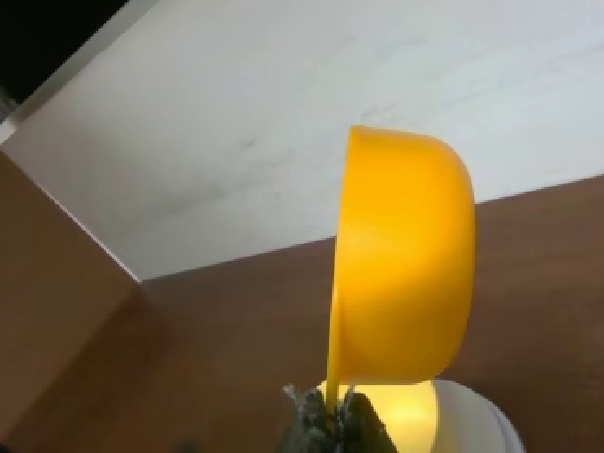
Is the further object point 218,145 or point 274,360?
point 218,145

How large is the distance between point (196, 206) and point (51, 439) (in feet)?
1.284

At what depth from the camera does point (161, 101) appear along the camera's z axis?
0.720 metres

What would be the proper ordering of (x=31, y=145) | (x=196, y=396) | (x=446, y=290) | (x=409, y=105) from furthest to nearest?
(x=31, y=145)
(x=196, y=396)
(x=409, y=105)
(x=446, y=290)

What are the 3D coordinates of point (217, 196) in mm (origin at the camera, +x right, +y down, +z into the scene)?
(-124, -45, 801)

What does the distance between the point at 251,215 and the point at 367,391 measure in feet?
1.528

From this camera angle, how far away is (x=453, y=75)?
0.499 m

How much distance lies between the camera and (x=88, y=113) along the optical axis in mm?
814

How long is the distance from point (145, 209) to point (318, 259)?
1.178ft

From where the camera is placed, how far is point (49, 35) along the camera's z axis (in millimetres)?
856

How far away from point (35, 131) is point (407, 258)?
0.953m

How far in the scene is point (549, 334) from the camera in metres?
0.390

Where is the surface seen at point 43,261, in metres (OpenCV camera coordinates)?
(-0.468, 0.064, 0.995)

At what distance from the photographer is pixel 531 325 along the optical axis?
1.335 ft

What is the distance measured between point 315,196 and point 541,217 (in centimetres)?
29.7

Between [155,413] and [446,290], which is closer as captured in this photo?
[446,290]

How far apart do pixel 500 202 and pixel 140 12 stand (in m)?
0.473

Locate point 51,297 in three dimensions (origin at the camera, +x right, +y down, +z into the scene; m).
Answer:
(-0.452, 0.128, 0.991)

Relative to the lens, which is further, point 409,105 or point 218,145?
point 218,145

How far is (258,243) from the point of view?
832 millimetres

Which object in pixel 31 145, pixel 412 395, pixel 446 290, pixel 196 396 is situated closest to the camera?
pixel 446 290

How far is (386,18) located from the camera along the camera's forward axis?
1.623ft

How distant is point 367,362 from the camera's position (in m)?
0.105
